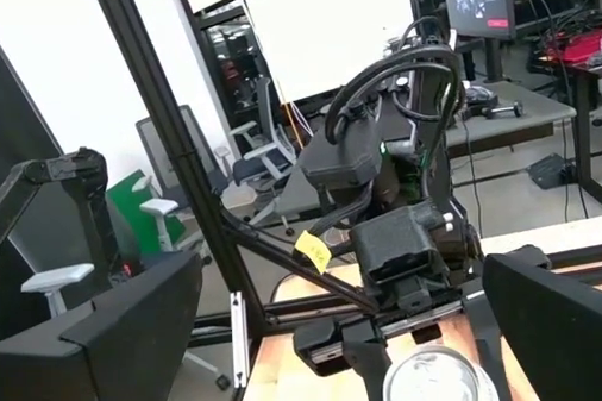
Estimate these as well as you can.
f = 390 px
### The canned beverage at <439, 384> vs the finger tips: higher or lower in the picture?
lower

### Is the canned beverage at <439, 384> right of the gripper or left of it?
right

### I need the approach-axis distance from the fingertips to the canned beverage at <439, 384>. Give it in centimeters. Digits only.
7.2

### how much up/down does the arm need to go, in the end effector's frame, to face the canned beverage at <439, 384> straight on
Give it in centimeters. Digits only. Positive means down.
12.0

